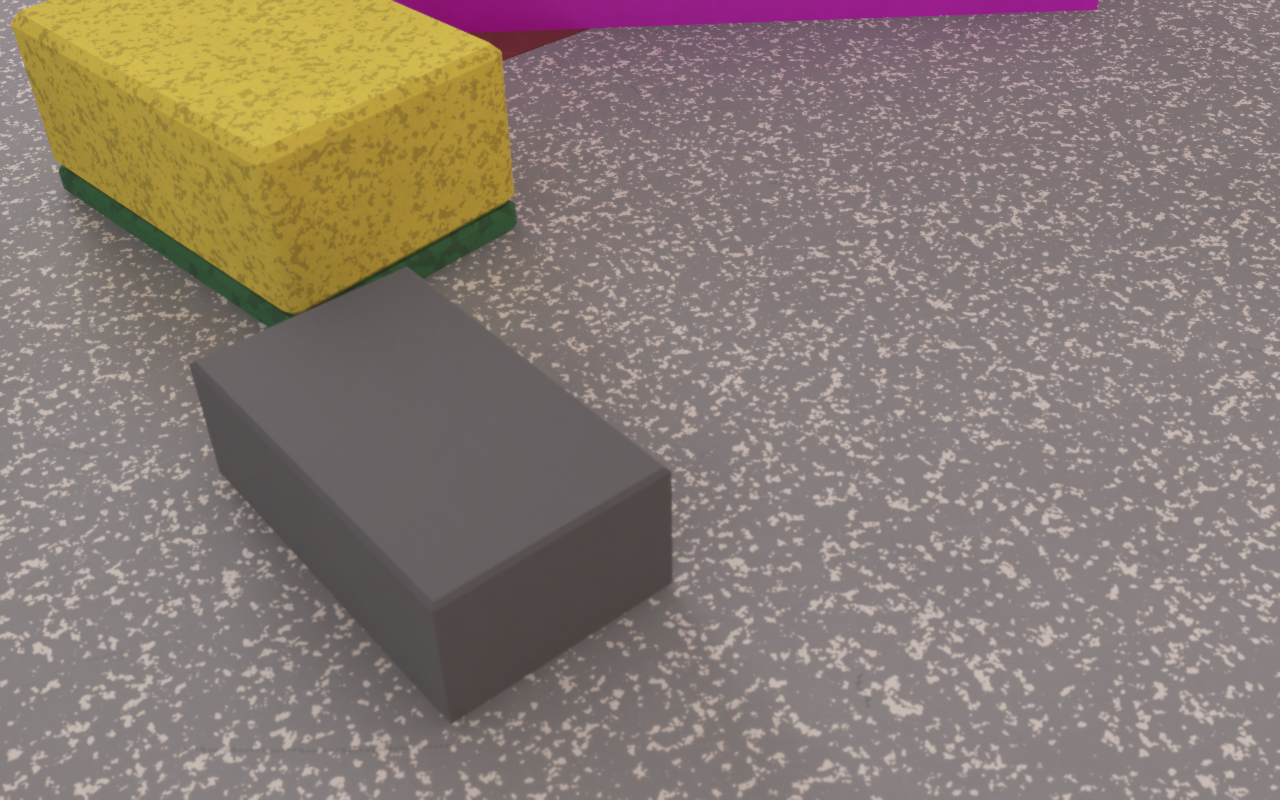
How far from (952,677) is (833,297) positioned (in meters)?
0.092

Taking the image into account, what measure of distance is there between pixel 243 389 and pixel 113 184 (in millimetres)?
93

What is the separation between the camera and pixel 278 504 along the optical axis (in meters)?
0.214

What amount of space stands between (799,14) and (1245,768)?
0.231 meters

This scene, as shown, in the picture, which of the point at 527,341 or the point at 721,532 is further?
the point at 527,341

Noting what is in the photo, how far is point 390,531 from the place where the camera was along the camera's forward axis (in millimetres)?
189

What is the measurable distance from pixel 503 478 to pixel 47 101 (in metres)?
0.152

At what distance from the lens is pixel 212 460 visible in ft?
0.778

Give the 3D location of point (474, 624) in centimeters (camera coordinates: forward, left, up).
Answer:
(18.6, 2.2, -2.9)

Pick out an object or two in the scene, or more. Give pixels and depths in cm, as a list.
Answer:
- sponge [276,137]: 23.9 cm

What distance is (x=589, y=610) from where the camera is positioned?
20.2 cm

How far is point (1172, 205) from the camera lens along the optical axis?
0.958ft

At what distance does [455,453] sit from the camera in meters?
0.201

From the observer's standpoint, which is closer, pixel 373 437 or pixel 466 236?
pixel 373 437

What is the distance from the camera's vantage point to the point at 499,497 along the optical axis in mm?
194

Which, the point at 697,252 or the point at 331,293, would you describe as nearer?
the point at 331,293

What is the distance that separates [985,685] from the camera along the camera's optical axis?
0.198 m

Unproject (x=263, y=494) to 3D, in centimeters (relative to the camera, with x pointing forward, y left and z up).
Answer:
(21.8, 5.8, -1.4)
